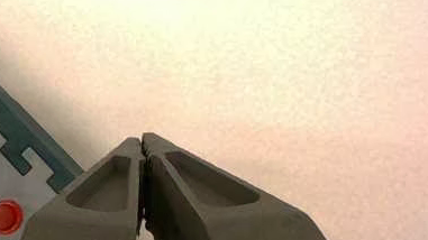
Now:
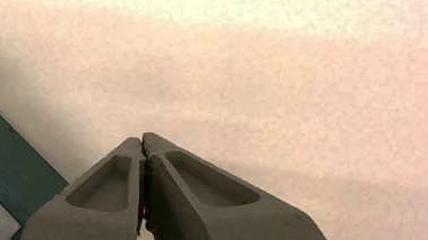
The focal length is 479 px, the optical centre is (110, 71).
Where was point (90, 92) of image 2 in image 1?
[104, 103]
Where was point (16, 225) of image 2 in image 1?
[51, 172]
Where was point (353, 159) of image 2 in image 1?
[318, 158]
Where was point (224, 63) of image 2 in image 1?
[212, 80]
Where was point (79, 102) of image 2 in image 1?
[95, 111]
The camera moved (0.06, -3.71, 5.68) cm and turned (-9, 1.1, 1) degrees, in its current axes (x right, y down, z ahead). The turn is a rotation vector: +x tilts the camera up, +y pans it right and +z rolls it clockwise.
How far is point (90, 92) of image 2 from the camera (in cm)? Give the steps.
Match in image 1: (104, 103)
Lens distortion: small
Corrected for the turn = (104, 103) rotated by (9, -1.1, -1) degrees = (95, 28)
Shift in y = 28 - 92 = -64 px
Pixels from centre = 28 - 71 = -43 px
Depth = (focal length × move down - pixels from centre × move ahead) / shift = (479 × (-3.71) - (-43) × 5.68) / (-64) = (-1777.09 - (-244.24)) / (-64) = -1532.85 / (-64) = 24.0 cm
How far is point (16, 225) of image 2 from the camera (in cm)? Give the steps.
Match in image 1: (51, 172)
Lens distortion: small
Corrected for the turn = (51, 172) rotated by (9, -1.1, -1) degrees = (44, 97)
Shift in y = 97 - 225 = -128 px
Pixels from centre = 97 - 71 = 26 px
Depth = (focal length × move down - pixels from centre × move ahead) / shift = (479 × (-3.71) - 26 × 5.68) / (-128) = (-1777.09 - 147.68) / (-128) = -1924.77 / (-128) = 15.0 cm
